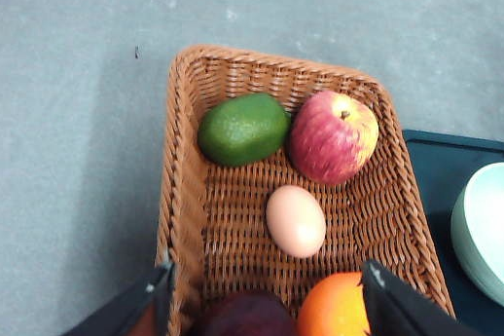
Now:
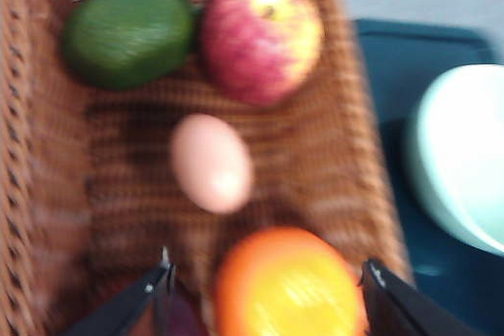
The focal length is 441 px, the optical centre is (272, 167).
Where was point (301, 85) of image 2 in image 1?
[366, 168]
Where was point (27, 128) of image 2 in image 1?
[181, 180]
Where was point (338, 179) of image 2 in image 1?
[397, 240]
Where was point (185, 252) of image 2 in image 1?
[273, 292]
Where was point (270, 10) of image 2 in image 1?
[346, 113]
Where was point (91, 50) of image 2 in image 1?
[221, 135]
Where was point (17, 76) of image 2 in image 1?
[176, 146]
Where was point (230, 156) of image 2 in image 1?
[313, 214]
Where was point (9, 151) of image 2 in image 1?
[170, 193]
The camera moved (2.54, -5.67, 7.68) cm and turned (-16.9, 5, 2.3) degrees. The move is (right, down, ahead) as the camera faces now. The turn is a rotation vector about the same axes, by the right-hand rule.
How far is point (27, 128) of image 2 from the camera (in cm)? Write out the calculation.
In image 1: (181, 180)
Lens distortion: small
With the camera's turn undone = (181, 180) rotated by (16.9, -5, -2.3) degrees = (134, 51)
Shift in x = 134 - 27 = 107 px
Pixels from centre = 134 - 272 = -138 px
Depth = (focal length · move right - pixels from centre · move ahead) / shift = (441 · 2.54 - (-138) · 7.68) / 107 = (1120.14 - (-1059.84)) / 107 = 2179.98 / 107 = 20.4 cm
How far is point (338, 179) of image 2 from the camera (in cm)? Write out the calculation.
In image 1: (397, 240)
Lens distortion: small
With the camera's turn undone = (397, 240) rotated by (16.9, -5, -2.3) degrees = (356, 105)
Shift in y = 105 - 179 = -74 px
Pixels from centre = 105 - 167 = -62 px
Depth = (focal length · move down - pixels from centre · move ahead) / shift = (441 · (-5.67) - (-62) · 7.68) / (-74) = (-2500.47 - (-476.16)) / (-74) = -2024.31 / (-74) = 27.4 cm
